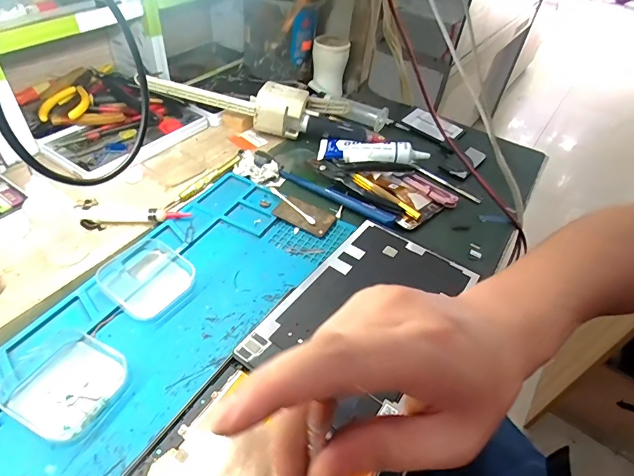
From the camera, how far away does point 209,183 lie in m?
0.455

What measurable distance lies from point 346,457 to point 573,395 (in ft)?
3.536

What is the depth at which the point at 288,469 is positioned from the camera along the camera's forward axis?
15.7 cm

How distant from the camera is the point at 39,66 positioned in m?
0.550

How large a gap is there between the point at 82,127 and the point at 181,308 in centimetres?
30.6

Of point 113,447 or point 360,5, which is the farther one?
point 360,5

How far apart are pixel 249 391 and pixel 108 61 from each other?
0.626m

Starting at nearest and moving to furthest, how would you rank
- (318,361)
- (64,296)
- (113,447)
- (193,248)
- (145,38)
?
(318,361) → (113,447) → (64,296) → (193,248) → (145,38)

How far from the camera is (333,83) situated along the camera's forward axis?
2.052 feet

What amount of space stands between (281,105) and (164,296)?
0.927ft

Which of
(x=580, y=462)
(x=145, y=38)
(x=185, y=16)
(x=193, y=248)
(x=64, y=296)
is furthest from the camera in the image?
(x=580, y=462)

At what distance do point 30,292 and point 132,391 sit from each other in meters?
0.140

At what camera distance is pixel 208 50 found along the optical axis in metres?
0.725

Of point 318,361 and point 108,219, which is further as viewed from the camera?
point 108,219

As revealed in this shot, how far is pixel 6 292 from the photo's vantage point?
0.336 metres

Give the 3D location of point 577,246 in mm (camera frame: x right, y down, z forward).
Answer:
(172, 5, 267)

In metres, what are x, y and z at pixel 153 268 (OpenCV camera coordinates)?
(-0.144, 0.027, 0.357)

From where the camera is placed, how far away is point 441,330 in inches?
5.97

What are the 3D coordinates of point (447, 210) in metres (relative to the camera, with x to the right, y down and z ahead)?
(0.147, -0.031, 0.455)

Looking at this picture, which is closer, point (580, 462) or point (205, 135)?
point (205, 135)

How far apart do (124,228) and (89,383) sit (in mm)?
165

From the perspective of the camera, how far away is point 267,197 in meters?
0.443

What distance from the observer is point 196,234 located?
15.53 inches
